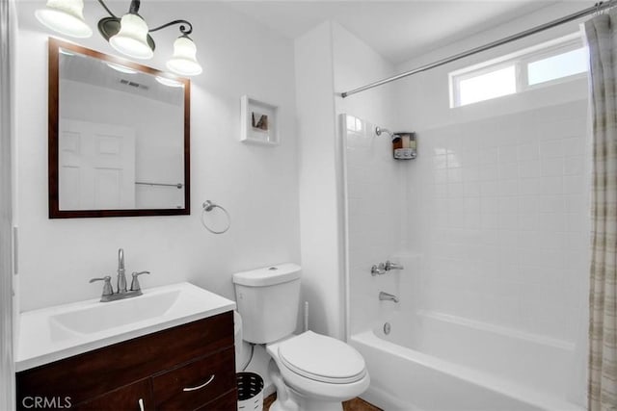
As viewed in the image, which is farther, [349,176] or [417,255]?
[417,255]

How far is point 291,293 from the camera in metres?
1.88

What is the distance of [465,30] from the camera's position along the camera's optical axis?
7.44 ft

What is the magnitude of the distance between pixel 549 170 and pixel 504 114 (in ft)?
1.64

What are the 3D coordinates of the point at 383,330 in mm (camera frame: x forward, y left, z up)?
(2289, -560, -940)

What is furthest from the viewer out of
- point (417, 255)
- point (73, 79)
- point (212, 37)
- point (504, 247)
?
point (417, 255)

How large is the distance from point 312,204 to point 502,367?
1.70 metres

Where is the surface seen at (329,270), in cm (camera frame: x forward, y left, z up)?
(210, -14, -45)

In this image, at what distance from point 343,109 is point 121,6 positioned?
135 centimetres

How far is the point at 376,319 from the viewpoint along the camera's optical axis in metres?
2.25

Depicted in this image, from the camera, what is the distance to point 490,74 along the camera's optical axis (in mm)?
2402

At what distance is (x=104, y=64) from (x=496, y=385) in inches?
93.4

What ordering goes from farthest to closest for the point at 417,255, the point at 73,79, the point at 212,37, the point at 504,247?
the point at 417,255 → the point at 504,247 → the point at 212,37 → the point at 73,79

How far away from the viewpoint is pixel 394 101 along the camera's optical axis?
274 centimetres

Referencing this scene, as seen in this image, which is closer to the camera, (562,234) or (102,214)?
(102,214)

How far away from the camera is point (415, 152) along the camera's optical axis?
260cm

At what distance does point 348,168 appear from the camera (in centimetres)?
209

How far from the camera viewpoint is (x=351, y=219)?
2.09m

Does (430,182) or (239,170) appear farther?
(430,182)

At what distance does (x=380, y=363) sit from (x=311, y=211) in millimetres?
1071

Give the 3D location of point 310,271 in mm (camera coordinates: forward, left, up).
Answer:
(2219, -18, -484)

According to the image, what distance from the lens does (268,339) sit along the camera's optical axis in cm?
178

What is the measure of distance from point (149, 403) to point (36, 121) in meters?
1.17
